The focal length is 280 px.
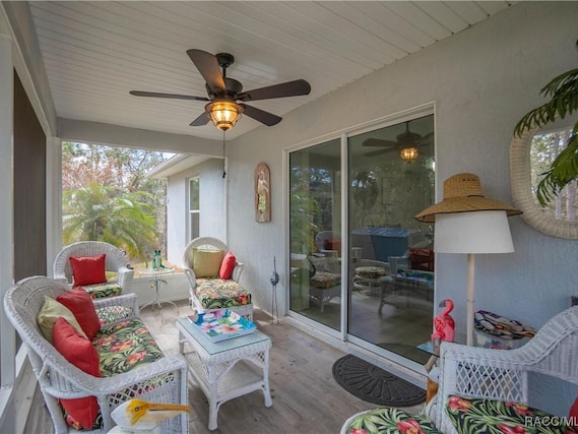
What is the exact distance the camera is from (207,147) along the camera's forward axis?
484 cm

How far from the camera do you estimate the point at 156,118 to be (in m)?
3.80

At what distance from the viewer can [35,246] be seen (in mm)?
2572

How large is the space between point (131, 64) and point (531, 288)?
344 centimetres

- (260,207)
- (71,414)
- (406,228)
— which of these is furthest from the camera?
(260,207)

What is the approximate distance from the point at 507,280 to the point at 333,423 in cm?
150

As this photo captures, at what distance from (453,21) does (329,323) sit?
2.98 metres

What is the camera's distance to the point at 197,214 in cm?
689

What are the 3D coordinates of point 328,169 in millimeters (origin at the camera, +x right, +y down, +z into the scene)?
(447, -550, 3298)

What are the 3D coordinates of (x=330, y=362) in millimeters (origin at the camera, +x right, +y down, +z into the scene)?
(394, 1398, 2758)

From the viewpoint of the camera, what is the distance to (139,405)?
1.04 meters

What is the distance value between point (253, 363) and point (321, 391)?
59 cm

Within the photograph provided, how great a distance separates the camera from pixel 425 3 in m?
1.86

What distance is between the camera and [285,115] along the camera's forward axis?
373 centimetres

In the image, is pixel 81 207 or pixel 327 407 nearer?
pixel 327 407

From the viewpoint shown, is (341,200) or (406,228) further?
(341,200)

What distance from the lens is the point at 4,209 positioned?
1.45 meters

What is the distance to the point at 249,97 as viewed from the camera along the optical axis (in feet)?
7.18

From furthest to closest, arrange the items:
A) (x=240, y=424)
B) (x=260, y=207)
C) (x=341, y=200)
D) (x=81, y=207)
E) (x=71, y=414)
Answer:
(x=81, y=207) > (x=260, y=207) > (x=341, y=200) > (x=240, y=424) > (x=71, y=414)

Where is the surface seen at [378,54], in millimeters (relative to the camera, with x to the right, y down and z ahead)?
(747, -1371, 2435)

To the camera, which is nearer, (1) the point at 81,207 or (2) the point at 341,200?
(2) the point at 341,200

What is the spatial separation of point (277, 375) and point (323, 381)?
40cm

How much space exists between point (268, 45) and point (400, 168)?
1512mm
